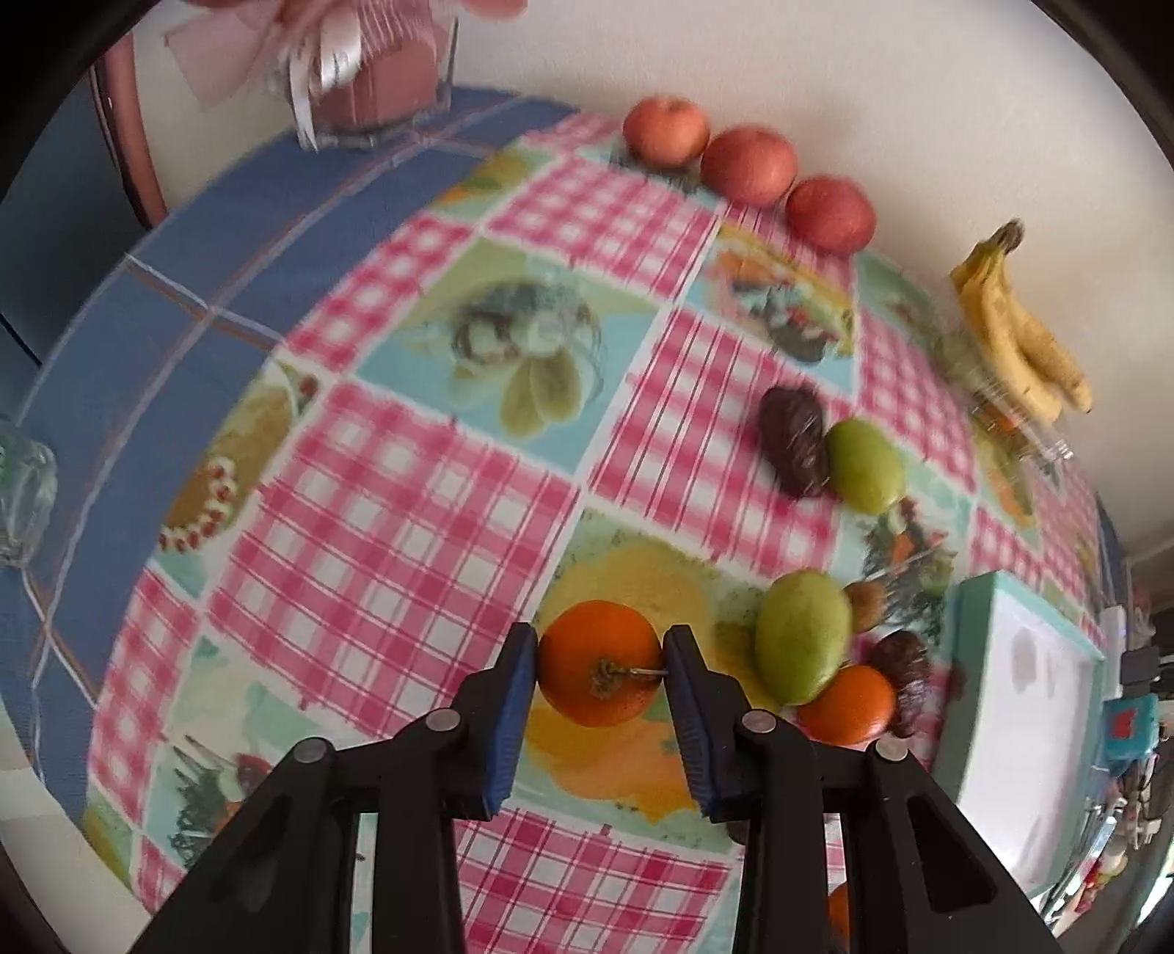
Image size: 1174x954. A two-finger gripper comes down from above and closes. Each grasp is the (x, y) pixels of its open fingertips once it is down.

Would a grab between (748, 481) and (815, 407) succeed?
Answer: Yes

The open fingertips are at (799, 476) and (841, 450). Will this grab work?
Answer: No

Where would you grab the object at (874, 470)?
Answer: [[828, 404], [842, 550]]

